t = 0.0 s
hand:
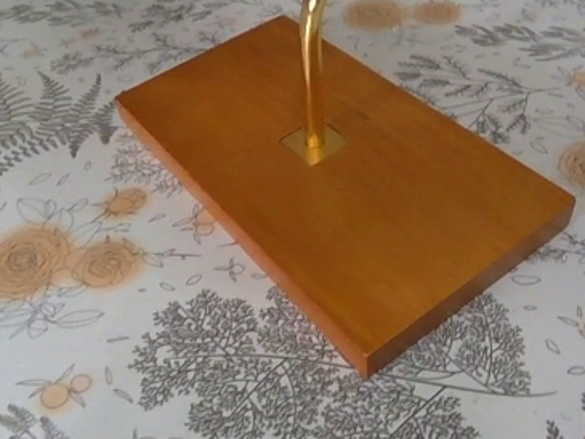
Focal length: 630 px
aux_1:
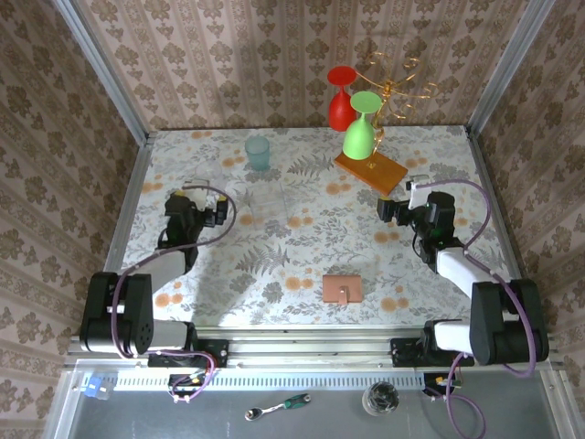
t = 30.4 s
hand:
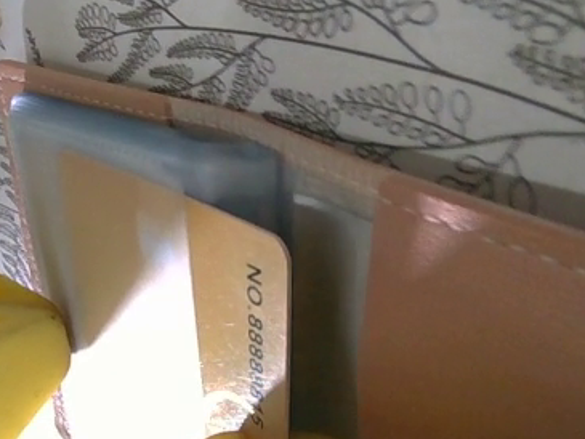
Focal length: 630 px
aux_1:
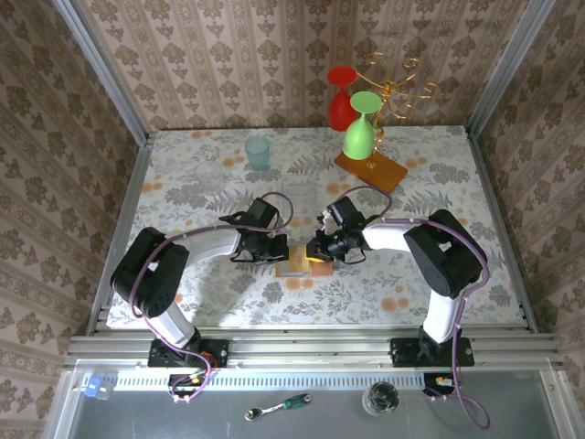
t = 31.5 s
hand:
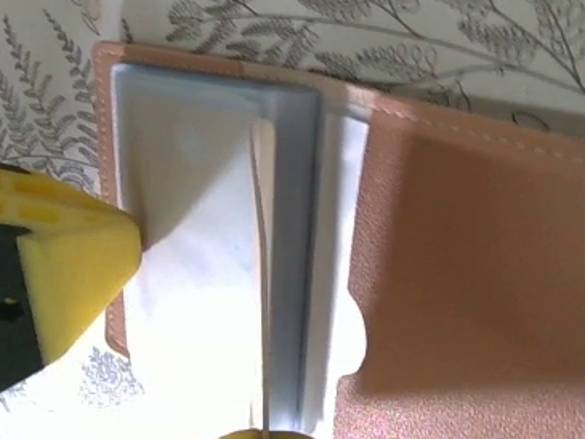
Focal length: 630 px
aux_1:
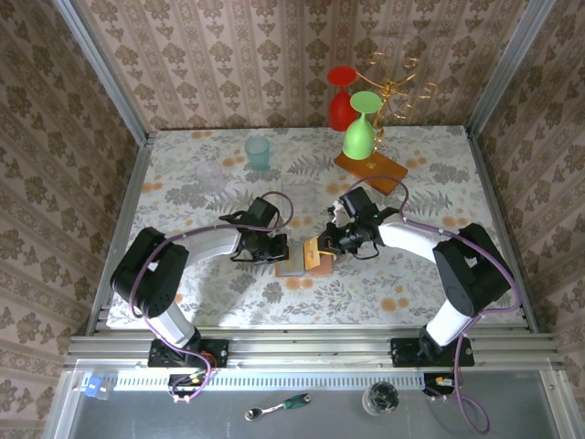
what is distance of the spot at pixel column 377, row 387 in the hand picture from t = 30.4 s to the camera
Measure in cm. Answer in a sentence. Along the camera's viewing axis, the spot at pixel column 377, row 387 in the hand picture from t = 30.4 s is 8 centimetres out.
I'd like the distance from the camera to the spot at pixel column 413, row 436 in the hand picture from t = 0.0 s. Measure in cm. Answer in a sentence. The distance from the camera to the spot at pixel column 413, row 436 in the hand picture from t = 0.0 s is 23 centimetres.
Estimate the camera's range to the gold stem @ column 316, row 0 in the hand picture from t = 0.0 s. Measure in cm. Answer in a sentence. The gold stem @ column 316, row 0 in the hand picture from t = 0.0 s sits 25 centimetres from the camera.
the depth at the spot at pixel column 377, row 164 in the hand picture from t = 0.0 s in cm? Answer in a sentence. The camera's distance to the spot at pixel column 377, row 164 in the hand picture from t = 0.0 s comes out to 30 centimetres.
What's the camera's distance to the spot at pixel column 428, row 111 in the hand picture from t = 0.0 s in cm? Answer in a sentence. The range from the camera to the spot at pixel column 428, row 111 in the hand picture from t = 0.0 s is 32 centimetres.
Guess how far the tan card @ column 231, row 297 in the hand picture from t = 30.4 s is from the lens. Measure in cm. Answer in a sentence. From the lens, the tan card @ column 231, row 297 in the hand picture from t = 30.4 s is about 8 centimetres away.
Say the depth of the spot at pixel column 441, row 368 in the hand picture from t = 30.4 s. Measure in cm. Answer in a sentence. The spot at pixel column 441, row 368 in the hand picture from t = 30.4 s sits 7 centimetres from the camera.
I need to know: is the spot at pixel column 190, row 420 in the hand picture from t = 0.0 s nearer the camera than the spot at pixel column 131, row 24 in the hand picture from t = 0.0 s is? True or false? true
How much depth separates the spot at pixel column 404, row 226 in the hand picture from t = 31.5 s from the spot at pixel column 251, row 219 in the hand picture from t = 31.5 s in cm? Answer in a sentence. Relative to the camera, the spot at pixel column 251, row 219 in the hand picture from t = 31.5 s is deeper than the spot at pixel column 404, row 226 in the hand picture from t = 31.5 s by 2 centimetres.
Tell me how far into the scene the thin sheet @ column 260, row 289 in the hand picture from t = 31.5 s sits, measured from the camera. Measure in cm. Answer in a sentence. The depth of the thin sheet @ column 260, row 289 in the hand picture from t = 31.5 s is 14 centimetres.
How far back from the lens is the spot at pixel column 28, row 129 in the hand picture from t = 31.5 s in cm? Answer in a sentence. Relative to the camera, the spot at pixel column 28, row 129 in the hand picture from t = 31.5 s sits at a depth of 23 centimetres.
